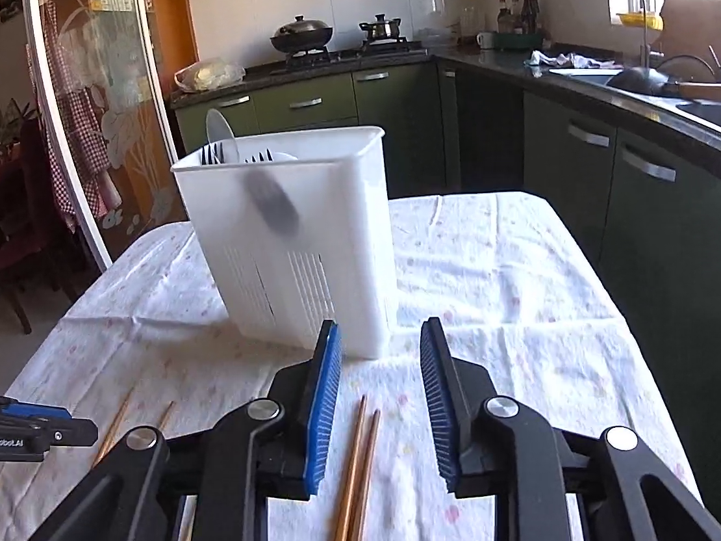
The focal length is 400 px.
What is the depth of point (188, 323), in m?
0.351
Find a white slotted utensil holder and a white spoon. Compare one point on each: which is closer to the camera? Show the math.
White slotted utensil holder: at (308, 225), depth ≈ 23.6 cm
White spoon: at (218, 132), depth ≈ 28.1 cm
Compare the depths: 23.6 < 28.1
Answer: white slotted utensil holder
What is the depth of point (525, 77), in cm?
92.2
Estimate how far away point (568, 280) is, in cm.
33.7
